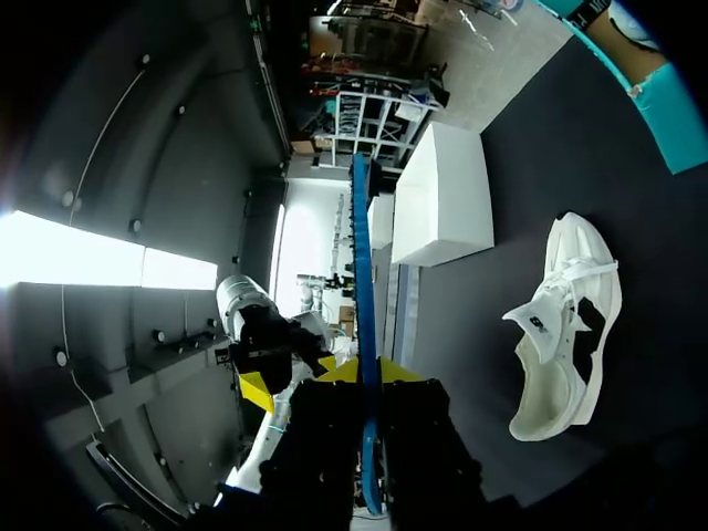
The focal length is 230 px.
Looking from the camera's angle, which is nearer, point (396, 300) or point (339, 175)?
point (396, 300)

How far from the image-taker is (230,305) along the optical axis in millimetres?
300

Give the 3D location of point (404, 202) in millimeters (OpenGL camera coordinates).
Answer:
(102, 212, -683)

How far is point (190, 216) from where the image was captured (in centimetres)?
252.7

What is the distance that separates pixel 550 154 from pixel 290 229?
15.855ft

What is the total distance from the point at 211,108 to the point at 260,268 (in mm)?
3211

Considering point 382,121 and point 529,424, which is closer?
point 529,424

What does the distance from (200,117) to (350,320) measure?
4.32m

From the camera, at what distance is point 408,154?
12.370ft

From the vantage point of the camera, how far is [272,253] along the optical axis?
14.569 feet

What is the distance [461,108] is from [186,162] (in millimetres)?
3469

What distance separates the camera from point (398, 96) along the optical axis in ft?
8.20

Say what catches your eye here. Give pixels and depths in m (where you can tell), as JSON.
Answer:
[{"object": "shoe", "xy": [564, 333], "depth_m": 0.167}, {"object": "insole", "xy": [361, 256]}]

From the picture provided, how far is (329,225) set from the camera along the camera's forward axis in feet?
15.15

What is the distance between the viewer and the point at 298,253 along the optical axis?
4575 millimetres

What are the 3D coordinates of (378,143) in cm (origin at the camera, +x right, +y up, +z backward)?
(14.2, 228.9, -366.9)

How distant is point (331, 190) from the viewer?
4671mm

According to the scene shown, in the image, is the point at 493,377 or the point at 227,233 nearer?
the point at 493,377
